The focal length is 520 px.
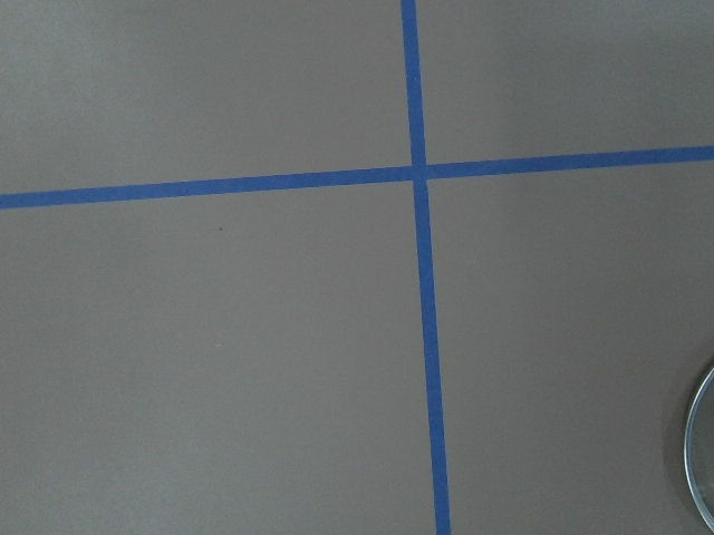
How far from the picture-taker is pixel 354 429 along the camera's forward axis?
0.363 m

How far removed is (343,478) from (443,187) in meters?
0.216

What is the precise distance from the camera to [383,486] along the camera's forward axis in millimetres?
363

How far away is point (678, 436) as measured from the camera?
36.2 cm

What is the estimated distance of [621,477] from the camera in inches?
14.25

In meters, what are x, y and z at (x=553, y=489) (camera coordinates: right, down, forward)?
(0.138, 0.154, 0.362)

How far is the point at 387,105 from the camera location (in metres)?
0.362

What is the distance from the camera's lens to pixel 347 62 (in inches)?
14.26

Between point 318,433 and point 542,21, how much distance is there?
32.8 cm

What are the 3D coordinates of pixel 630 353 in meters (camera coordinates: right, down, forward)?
(0.191, 0.059, 0.361)

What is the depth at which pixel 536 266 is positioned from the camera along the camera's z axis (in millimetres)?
362

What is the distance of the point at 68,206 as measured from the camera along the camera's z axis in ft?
1.195

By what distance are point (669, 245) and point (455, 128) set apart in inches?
6.71

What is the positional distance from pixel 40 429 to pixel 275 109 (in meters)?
0.280

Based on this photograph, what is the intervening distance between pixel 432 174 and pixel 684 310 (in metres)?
0.200

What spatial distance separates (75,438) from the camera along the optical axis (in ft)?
1.195

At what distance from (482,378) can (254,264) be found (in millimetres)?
178

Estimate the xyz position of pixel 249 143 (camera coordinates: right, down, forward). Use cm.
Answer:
(-7.5, -8.9, 36.3)
